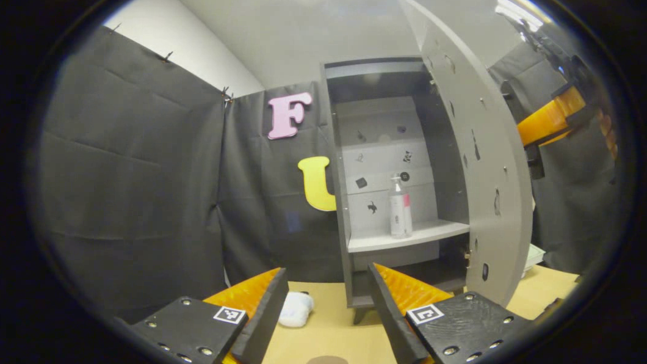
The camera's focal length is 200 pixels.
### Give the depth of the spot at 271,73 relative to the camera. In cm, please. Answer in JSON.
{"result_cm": 261.5}

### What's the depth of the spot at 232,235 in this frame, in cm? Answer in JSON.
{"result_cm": 102.6}

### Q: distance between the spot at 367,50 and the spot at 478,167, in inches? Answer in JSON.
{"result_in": 99.8}

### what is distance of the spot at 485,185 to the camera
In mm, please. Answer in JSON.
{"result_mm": 345}

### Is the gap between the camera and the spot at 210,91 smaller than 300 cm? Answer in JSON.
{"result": true}

